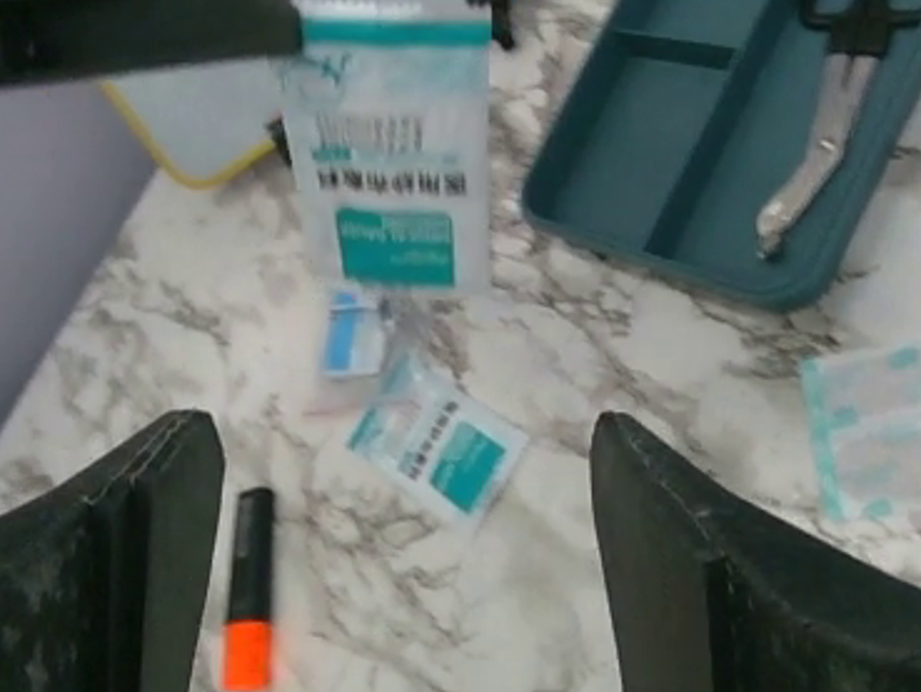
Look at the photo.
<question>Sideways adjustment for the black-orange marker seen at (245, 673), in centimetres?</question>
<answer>left: 9.2</answer>
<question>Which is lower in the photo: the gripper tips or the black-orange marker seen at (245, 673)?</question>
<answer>The black-orange marker seen at (245, 673)</answer>
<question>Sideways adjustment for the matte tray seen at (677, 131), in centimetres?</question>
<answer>right: 12.1</answer>
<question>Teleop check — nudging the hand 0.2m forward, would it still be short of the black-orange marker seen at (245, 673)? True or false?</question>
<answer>False</answer>
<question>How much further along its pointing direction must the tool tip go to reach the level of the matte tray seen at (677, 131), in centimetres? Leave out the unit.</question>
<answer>28.5</answer>
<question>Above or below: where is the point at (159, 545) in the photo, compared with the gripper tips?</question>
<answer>Below</answer>
